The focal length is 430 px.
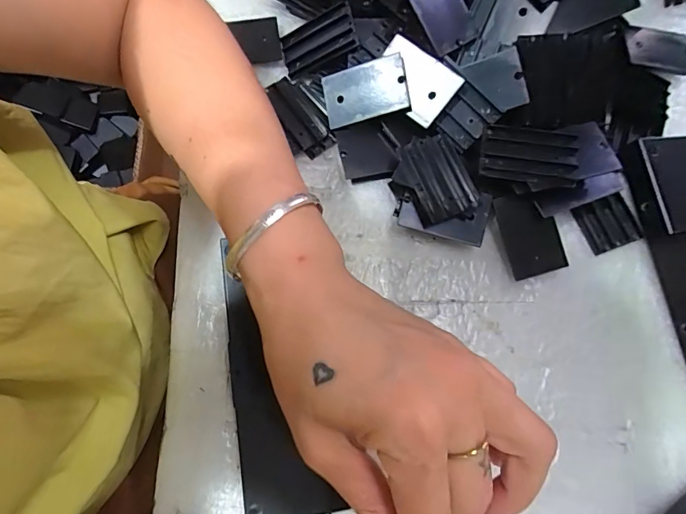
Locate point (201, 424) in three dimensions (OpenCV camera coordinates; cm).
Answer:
(-9.0, 10.5, 25.5)

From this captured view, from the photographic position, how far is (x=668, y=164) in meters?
0.299

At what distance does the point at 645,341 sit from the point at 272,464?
25.0 cm

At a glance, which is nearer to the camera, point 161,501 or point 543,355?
point 161,501

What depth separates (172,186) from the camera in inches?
18.56

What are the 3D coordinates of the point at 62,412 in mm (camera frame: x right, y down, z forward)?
(-148, 82, 205)

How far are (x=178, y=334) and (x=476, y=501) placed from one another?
0.633ft

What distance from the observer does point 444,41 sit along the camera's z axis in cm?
28.3

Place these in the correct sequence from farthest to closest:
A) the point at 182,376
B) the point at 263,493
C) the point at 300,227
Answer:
the point at 182,376
the point at 263,493
the point at 300,227

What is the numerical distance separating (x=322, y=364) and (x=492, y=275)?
18.0 centimetres

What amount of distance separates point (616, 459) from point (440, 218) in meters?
0.181

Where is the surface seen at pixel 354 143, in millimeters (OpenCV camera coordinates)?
(6, -78, 298)

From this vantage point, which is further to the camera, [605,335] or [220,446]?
[605,335]

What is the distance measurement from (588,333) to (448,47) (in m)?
0.205

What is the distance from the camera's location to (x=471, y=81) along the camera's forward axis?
0.934 feet

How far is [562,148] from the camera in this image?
280 mm

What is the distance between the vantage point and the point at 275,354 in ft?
0.555

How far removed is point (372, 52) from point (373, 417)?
25.3cm

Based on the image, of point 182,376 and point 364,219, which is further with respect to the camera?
point 364,219

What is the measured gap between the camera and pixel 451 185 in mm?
288

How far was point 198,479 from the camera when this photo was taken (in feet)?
0.805

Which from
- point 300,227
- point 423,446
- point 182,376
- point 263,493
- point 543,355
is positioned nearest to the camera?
point 423,446

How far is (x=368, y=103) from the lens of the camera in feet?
0.967
